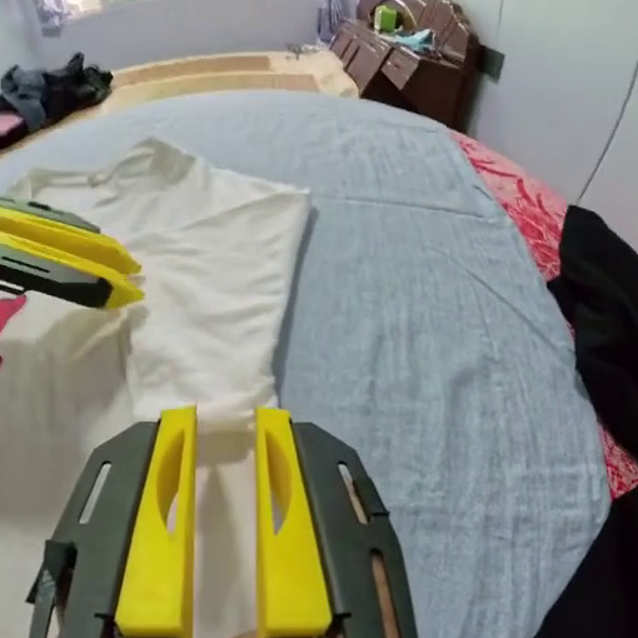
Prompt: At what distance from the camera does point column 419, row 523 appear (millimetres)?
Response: That's 217 millimetres.

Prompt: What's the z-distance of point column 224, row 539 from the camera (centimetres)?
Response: Its depth is about 18.2 centimetres.

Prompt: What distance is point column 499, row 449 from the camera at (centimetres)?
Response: The depth is 26.6 centimetres.

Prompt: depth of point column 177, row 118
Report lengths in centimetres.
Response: Estimated at 66.4 centimetres.

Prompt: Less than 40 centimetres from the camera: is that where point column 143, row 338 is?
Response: Yes.

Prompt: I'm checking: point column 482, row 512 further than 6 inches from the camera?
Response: Yes.

